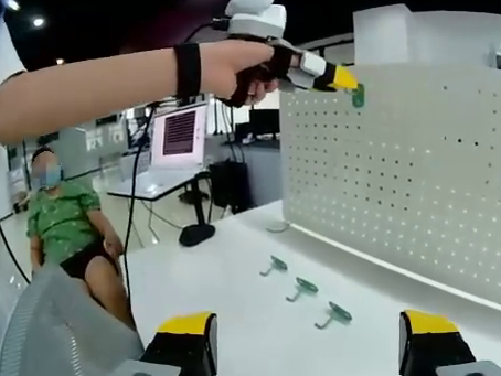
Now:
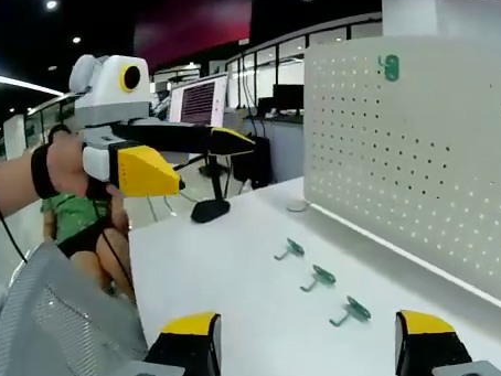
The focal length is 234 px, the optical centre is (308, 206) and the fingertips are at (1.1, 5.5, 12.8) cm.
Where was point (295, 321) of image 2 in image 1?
[282, 327]
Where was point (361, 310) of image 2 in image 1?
[343, 313]
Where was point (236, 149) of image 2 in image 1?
[217, 175]
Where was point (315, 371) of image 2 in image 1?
[304, 369]
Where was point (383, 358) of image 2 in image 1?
[366, 355]
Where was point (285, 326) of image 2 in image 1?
[274, 332]
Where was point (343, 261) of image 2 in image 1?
[323, 273]
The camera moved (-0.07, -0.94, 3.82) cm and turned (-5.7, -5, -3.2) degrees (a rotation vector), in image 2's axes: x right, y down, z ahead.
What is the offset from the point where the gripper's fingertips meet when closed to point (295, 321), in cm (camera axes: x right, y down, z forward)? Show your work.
In image 1: (282, 327)
Lens distortion: too large to triangulate
Depth ≈ 27.5 cm
Right of the camera ≈ -1.7 cm
Down from the camera ≈ 14.8 cm
Offset = (right, down, depth) - fingertips = (-1.7, 14.8, 27.5) - (1.1, 5.5, 12.8) = (-2.8, 9.3, 14.7) cm
Would closing now pinch that exact spot? no
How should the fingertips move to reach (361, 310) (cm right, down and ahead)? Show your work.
In image 1: (343, 313)
Lens distortion: large, but it has little effect on this depth
Corrected for the turn = (343, 313) rotated by (5.7, 5, 3.2) degrees = (357, 290)
Parallax in y = 290 - 310 = -20 px
Pixels from centre = 290 - 206 = 84 px
Depth = (focal length * move down - pixels from centre * move ahead) / parallax = (234 * (-0.94) - 84 * 3.82) / (-20) = (-219.96 - 320.88) / (-20) = -540.84 / (-20) = 27.0 cm
Right of the camera ≈ 6.8 cm
Down from the camera ≈ 13.2 cm
Offset = (right, down, depth) - fingertips = (6.8, 13.2, 27.0) - (1.1, 5.5, 12.8) = (5.7, 7.7, 14.2) cm
Would closing now pinch that exact spot? no
